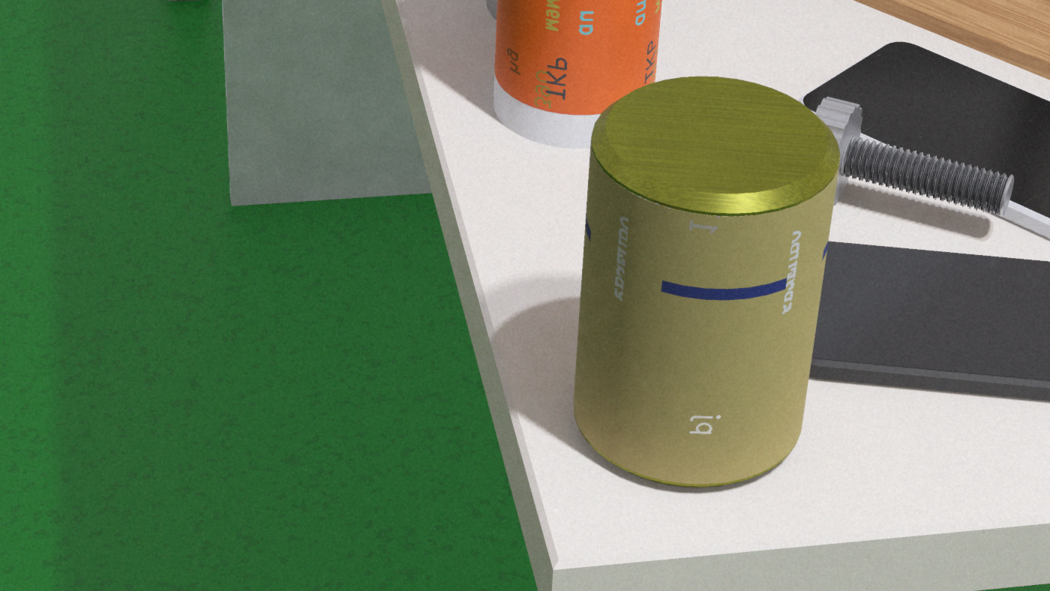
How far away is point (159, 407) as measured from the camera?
2.156 m

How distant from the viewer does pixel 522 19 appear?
2.793ft

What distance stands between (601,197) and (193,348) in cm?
160.0

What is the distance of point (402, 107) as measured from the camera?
7.883 feet

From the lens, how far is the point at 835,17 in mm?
967

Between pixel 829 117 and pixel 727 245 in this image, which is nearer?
pixel 727 245

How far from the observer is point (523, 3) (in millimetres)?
847

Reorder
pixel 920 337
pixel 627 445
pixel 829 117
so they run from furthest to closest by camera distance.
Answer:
pixel 829 117, pixel 920 337, pixel 627 445

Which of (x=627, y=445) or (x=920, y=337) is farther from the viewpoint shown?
(x=920, y=337)

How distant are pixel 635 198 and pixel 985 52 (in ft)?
1.104

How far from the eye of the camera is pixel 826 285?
793 mm

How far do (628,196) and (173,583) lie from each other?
1372 mm

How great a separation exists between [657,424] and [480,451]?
1430 millimetres

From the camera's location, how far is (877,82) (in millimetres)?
908

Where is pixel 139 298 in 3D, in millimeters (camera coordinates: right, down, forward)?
(-386, 3, 2295)

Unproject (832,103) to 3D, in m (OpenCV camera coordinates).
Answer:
(0.112, -0.070, 0.835)

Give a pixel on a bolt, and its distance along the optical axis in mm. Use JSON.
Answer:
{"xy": [909, 166], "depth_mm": 828}

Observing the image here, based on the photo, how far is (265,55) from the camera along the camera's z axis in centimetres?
233.7
